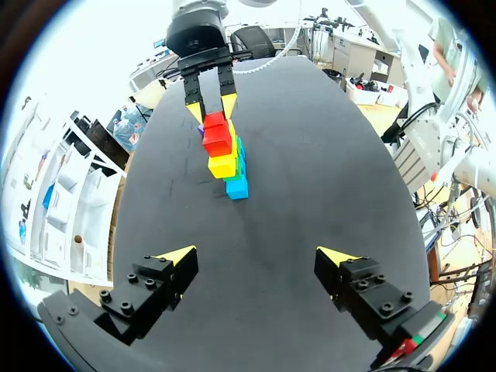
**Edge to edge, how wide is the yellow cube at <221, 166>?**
roughly 35 mm

